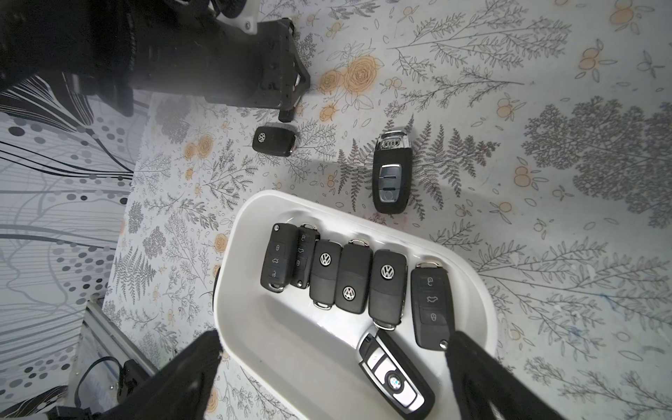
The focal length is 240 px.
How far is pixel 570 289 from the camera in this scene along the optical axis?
178 mm

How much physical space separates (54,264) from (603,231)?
2.716 feet

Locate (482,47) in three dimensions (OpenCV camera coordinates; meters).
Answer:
(0.142, -0.144, 0.222)

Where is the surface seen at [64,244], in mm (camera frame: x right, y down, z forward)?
(-550, 66, 482)

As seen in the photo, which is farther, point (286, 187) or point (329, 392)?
point (286, 187)

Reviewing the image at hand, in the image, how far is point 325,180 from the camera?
11.23 inches

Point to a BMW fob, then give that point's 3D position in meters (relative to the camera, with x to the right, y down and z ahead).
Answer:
(395, 378), at (0.056, 0.139, 0.208)

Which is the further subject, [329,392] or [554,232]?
[329,392]

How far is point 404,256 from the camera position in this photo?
0.22 meters

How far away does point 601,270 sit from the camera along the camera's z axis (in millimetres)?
172

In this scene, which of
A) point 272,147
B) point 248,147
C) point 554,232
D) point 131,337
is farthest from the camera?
point 131,337

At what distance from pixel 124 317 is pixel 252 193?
386 mm

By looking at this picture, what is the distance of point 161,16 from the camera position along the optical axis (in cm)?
14.4

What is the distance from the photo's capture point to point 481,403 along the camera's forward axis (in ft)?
0.26

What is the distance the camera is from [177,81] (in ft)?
0.55

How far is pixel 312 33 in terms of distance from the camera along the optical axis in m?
0.32

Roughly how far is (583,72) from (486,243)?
0.15 meters

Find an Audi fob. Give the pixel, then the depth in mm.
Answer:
[392,171], 234 mm

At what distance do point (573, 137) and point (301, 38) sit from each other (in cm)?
32.1
